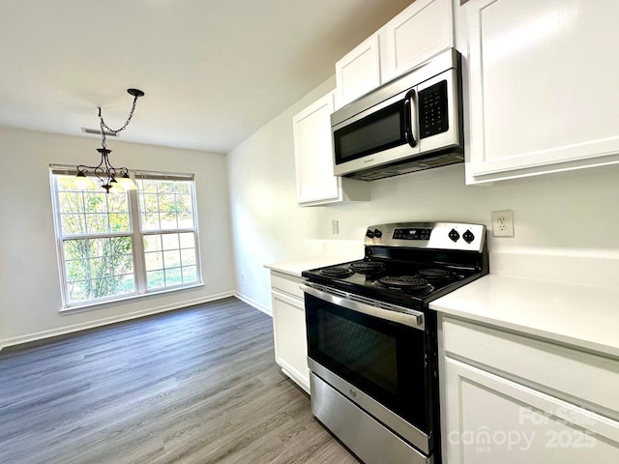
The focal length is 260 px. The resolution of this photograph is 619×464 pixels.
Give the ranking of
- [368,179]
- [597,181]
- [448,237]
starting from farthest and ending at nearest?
1. [368,179]
2. [448,237]
3. [597,181]

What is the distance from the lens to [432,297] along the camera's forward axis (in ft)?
3.30

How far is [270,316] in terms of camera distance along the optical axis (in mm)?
3422

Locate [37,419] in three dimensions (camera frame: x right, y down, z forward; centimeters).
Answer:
(-188, 129, 179)

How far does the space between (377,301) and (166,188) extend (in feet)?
12.8

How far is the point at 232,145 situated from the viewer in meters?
3.97

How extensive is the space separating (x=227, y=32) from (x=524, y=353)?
7.15 feet

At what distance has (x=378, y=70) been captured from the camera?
136 cm

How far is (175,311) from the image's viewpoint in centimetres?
384

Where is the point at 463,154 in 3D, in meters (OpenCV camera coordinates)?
(0.75, -0.38, 1.27)

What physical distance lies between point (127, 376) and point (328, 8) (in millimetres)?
3119

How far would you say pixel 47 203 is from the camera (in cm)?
315

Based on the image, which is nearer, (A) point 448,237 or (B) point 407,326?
(B) point 407,326

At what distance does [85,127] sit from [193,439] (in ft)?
11.3

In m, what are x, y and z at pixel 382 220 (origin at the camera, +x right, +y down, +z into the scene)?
(0.53, -0.08, 1.89)

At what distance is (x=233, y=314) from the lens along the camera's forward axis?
140 inches

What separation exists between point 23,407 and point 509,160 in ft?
11.2

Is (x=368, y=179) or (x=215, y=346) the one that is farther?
(x=215, y=346)

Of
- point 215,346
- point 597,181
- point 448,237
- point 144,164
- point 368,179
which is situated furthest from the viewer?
point 144,164

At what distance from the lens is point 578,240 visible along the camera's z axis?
1.08 m

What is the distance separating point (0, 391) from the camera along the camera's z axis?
2123 mm

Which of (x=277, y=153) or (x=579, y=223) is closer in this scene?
(x=579, y=223)

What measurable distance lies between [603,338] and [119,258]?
4.52 m
